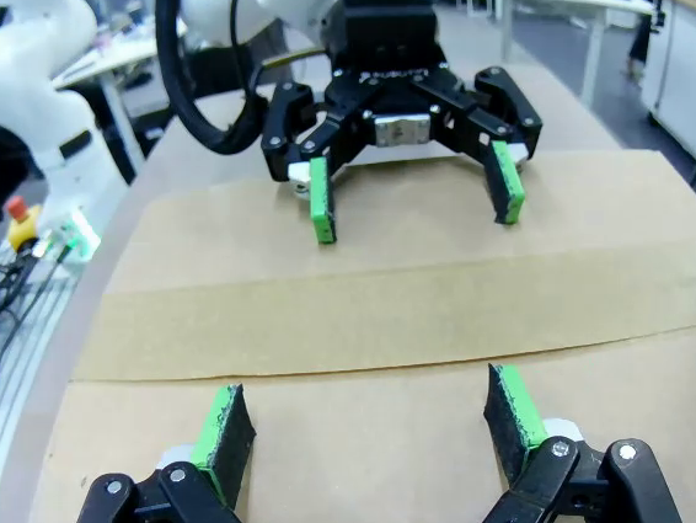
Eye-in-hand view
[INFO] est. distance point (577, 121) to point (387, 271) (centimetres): 45.2
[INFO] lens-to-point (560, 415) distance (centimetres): 12.3
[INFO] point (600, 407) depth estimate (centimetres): 12.2
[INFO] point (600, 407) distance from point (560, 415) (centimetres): 1.5
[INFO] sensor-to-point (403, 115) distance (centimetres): 23.6
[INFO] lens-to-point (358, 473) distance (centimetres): 13.0
